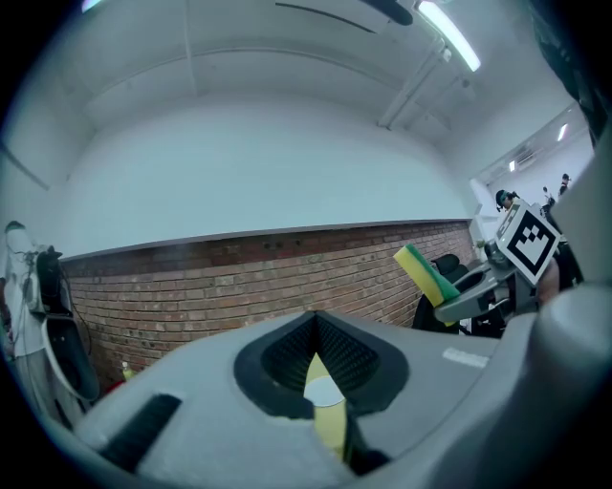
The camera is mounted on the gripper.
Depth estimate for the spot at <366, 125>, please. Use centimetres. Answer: Approximately 134.0 centimetres
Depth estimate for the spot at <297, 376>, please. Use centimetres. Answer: Approximately 8.1 centimetres
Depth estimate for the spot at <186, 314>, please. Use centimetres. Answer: Approximately 61.9 centimetres
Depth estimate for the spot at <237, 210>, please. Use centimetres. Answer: Approximately 71.8 centimetres
